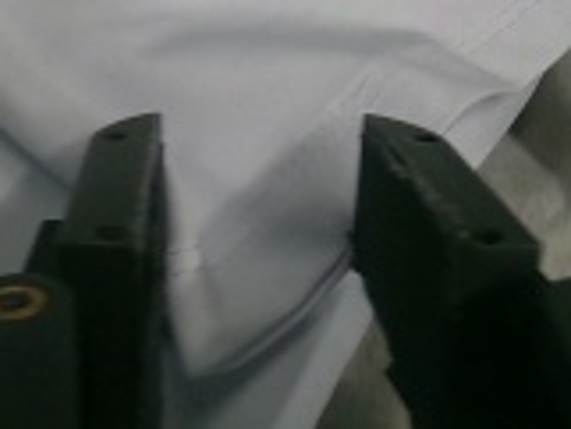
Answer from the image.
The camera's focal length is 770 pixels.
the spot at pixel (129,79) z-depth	106 millimetres
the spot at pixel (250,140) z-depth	111 millimetres
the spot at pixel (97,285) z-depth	72 millimetres
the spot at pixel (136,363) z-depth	74 millimetres
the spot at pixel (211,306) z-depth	95 millimetres
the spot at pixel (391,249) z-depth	93 millimetres
